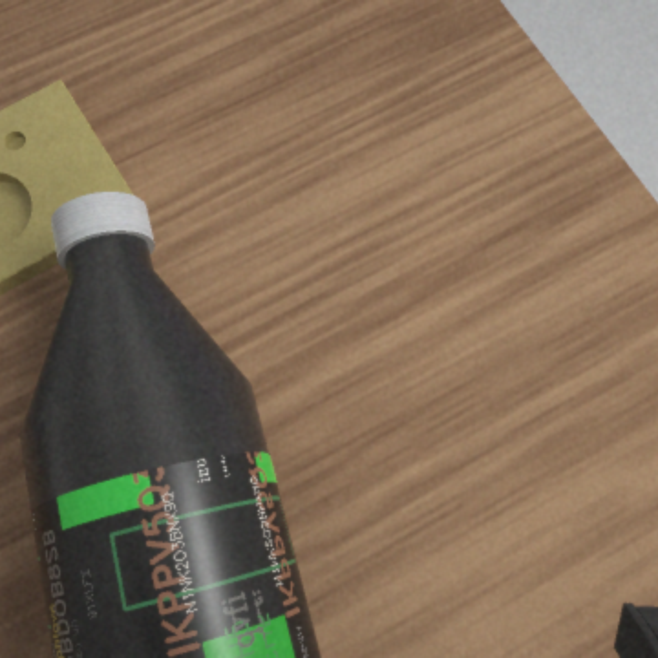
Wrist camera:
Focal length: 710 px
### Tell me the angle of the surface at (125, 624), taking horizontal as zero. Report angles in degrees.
15

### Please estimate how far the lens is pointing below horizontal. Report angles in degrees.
73

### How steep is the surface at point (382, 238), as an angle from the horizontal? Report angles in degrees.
0

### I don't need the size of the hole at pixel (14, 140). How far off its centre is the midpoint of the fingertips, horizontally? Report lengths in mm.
173

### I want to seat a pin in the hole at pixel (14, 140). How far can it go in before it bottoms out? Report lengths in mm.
4

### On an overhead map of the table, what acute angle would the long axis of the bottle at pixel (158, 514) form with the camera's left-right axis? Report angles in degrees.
74

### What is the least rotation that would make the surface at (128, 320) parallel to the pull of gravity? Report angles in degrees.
61

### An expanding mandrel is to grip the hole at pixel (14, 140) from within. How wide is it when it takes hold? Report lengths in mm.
8

